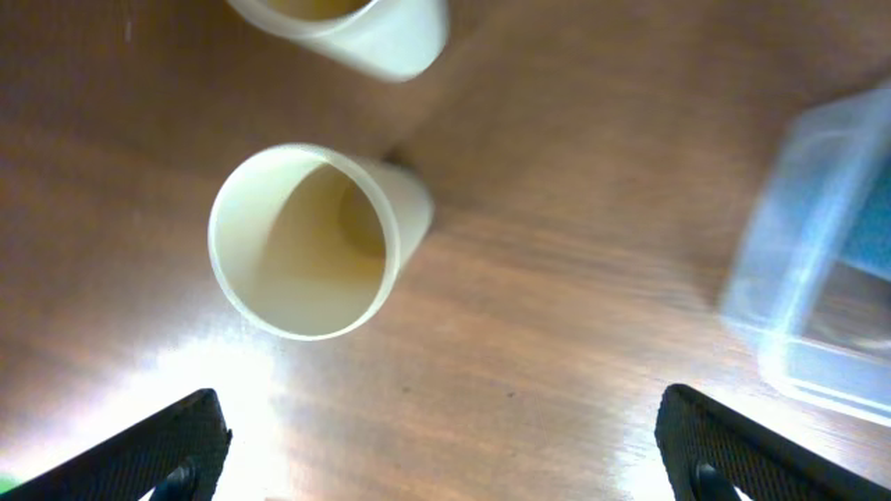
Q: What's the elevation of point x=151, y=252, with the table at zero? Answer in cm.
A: Around 0.0 centimetres.
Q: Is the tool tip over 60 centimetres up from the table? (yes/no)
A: No.
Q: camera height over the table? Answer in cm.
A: Around 36.4 centimetres.
